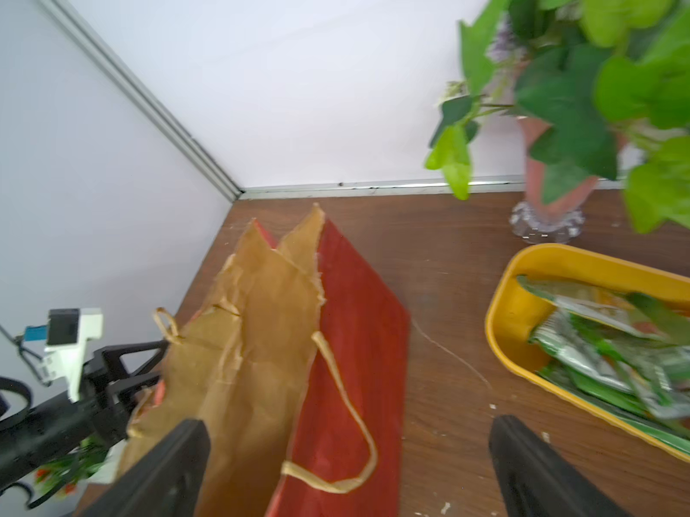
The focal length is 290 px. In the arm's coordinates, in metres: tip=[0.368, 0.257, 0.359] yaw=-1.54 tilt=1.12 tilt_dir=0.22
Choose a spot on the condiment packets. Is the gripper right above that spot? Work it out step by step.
Condiment packets: at (630, 358)
Going straight down, the gripper lands at: (439, 469)
Gap right in the picture: about 0.203 m
Gap up in the picture: about 0.080 m
Picture right, in the arm's axes = (cos(yaw), sin(yaw)) = (cos(-1.54), sin(-1.54)) = (0.031, -1.000)
Picture up, in the arm's axes = (-sin(yaw), cos(yaw)) = (1.000, 0.031)
Move = gap right * picture right + gap up * picture up = 0.203 * (0.031, -1.000) + 0.080 * (1.000, 0.031) = (0.086, -0.201) m
Target = tip + move = (0.368, 0.257) + (0.086, -0.201) = (0.454, 0.056) m
Length of the move = sqrt(0.086^2 + (-0.201)^2) = 0.219 m
Lined up (within 0.02 m)? 0.219 >= 0.02, so no
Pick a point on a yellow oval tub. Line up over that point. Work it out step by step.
Yellow oval tub: at (496, 314)
Going straight down, the gripper lands at: (439, 469)
Gap right in the picture: about 0.103 m
Gap up in the picture: about 0.148 m
Picture right, in the arm's axes = (cos(yaw), sin(yaw)) = (cos(-1.54), sin(-1.54)) = (0.031, -1.000)
Picture up, in the arm's axes = (-sin(yaw), cos(yaw)) = (1.000, 0.031)
Move = gap right * picture right + gap up * picture up = 0.103 * (0.031, -1.000) + 0.148 * (1.000, 0.031) = (0.151, -0.098) m
Target = tip + move = (0.368, 0.257) + (0.151, -0.098) = (0.519, 0.159) m
Length of the move = sqrt(0.151^2 + (-0.098)^2) = 0.180 m
Lined up to begin with (within 0.02 m)? 0.180 >= 0.02, so no
